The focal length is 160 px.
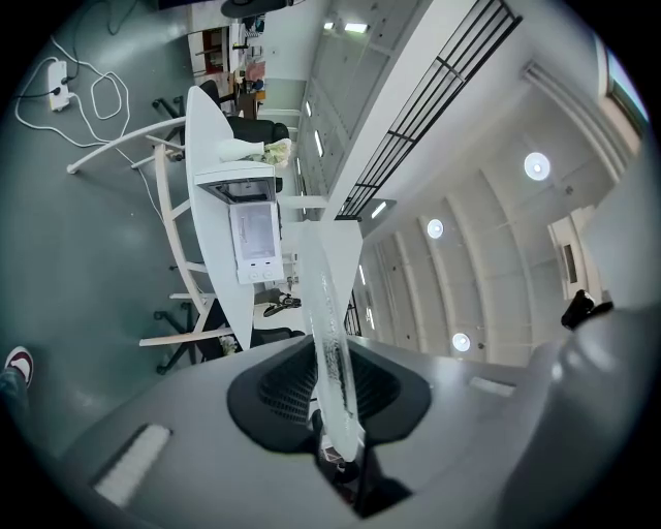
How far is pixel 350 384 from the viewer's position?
0.08m

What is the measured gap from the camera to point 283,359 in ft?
0.24

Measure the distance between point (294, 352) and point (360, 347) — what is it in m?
0.04

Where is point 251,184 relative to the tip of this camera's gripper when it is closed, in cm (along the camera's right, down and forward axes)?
(-26.5, -32.3, 35.9)

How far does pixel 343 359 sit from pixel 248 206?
0.84m

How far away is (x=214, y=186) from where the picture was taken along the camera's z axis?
16.54 inches

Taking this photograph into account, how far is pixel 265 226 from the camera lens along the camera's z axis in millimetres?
786

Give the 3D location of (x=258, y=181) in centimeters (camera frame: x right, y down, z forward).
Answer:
(-22.2, -26.8, 45.1)

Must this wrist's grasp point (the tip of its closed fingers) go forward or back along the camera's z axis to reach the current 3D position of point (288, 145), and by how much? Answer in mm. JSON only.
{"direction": "forward", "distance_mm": 536}

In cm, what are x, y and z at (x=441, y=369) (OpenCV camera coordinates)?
(5.3, 4.9, 5.4)

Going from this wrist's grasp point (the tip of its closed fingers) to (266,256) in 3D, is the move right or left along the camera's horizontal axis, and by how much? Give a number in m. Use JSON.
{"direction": "left", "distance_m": 0.332}

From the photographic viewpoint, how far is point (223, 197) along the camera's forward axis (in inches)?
21.93

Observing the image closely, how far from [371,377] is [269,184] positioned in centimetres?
58.3

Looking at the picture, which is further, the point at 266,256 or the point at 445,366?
the point at 266,256

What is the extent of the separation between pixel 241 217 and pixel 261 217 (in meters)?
0.11

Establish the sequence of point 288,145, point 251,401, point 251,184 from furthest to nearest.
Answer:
point 288,145 > point 251,184 > point 251,401

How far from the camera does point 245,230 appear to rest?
0.75 meters

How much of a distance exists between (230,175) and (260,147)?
0.32m

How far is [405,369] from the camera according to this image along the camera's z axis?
0.06 metres

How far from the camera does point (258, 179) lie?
433 millimetres

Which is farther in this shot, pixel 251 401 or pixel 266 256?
pixel 266 256

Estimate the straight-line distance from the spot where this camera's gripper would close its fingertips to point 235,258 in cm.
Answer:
81.6

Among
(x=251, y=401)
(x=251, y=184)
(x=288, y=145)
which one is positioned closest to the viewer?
(x=251, y=401)

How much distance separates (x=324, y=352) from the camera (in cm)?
9.7

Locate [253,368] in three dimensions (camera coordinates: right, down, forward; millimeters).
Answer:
(-35, 50, 63)
